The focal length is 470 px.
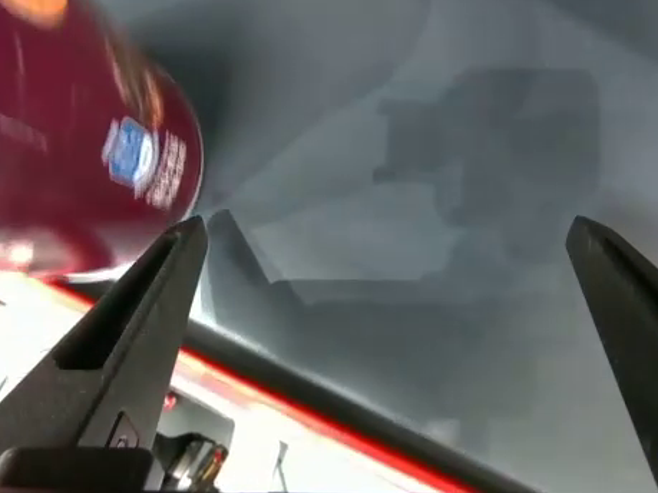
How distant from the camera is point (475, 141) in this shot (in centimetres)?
14.5

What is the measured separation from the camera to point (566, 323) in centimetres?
14.5

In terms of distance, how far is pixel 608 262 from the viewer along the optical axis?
10.2 centimetres

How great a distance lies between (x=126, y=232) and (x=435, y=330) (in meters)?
0.095

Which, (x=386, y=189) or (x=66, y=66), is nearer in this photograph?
(x=66, y=66)

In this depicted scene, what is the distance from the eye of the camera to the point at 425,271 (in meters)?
0.149

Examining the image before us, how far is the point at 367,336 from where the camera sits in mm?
149

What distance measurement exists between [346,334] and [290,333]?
1.8 centimetres

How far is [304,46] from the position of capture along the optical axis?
0.147 metres

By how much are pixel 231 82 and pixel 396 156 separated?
0.057 m

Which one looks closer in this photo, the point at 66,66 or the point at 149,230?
the point at 66,66

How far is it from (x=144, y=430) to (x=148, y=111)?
0.249 feet

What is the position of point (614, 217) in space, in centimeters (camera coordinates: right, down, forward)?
(9.0, -0.9, 14.5)

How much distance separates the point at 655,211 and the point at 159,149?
0.151 metres

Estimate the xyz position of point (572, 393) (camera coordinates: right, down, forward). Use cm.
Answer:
(7.8, 4.7, 14.7)

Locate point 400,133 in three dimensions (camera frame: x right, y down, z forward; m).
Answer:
(0.022, -0.035, 0.146)

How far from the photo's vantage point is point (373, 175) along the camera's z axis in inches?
5.82

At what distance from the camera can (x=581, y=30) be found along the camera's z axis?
0.486 ft

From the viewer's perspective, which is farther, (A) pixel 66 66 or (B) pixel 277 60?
(B) pixel 277 60

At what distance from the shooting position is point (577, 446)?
0.486 ft
